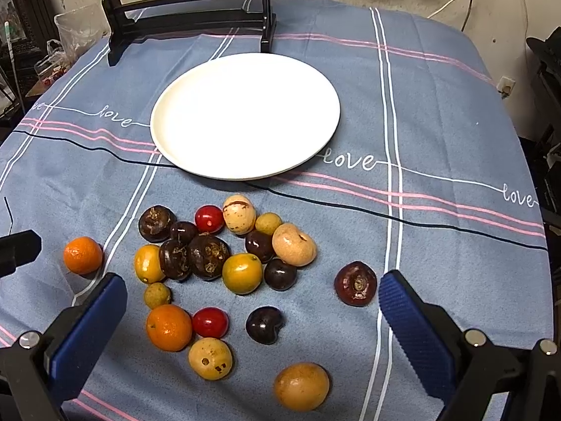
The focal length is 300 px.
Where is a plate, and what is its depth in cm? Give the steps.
Position in the image: (242, 117)
Edges: (150, 126), (340, 107)
Span in pixels = √((340 − 150)² + (126 − 107)²) = 191 px
Real span ≈ 25.7 cm
Depth = focal length × real span ÷ span in pixels = 300 × 25.7 ÷ 191 = 40.4 cm
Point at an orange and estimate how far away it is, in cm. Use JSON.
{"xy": [168, 325], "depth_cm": 23.9}
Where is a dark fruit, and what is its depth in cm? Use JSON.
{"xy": [355, 283], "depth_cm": 26.4}
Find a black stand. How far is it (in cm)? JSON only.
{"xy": [127, 30], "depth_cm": 59.0}
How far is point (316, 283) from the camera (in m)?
0.284
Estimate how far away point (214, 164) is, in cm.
37.4
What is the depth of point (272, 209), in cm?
33.9
